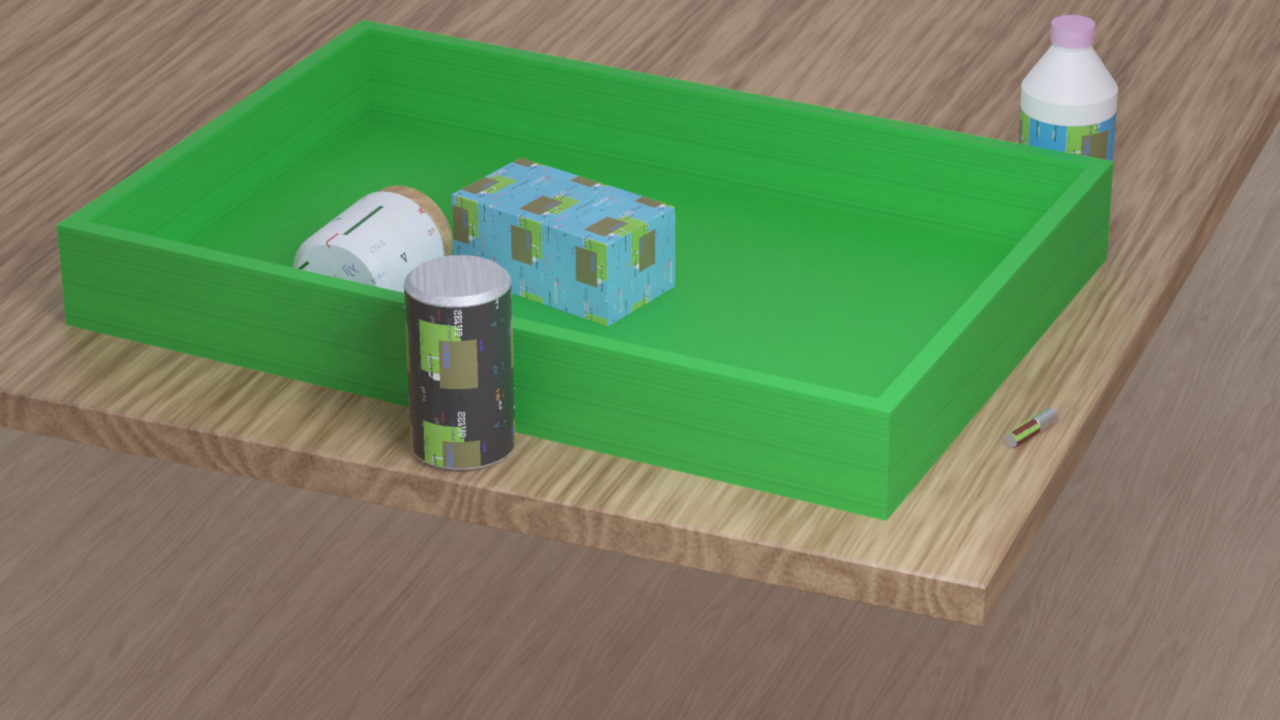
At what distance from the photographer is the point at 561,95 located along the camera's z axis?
2.512 meters

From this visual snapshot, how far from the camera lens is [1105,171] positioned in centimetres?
233.1

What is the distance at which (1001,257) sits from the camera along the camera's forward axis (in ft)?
7.792

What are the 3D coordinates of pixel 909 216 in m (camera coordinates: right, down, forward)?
(0.192, -0.102, 2.421)

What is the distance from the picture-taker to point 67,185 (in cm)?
249.8

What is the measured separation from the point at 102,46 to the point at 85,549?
695 millimetres

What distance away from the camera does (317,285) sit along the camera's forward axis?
7.169ft

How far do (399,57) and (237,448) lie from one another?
0.495 m

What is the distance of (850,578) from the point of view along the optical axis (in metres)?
2.029

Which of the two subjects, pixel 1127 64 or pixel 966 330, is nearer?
pixel 966 330

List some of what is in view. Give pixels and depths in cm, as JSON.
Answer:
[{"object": "box", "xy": [568, 239], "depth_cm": 227.6}, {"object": "battery", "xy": [1031, 428], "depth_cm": 214.6}]

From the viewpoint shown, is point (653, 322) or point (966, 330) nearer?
point (966, 330)

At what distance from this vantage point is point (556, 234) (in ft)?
7.484

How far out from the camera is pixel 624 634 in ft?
10.255

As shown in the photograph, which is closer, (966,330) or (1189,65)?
(966,330)

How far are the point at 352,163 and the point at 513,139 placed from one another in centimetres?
12.3

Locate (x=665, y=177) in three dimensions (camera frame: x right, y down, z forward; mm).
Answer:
(19, -134, 2496)

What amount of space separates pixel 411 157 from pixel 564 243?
287 mm
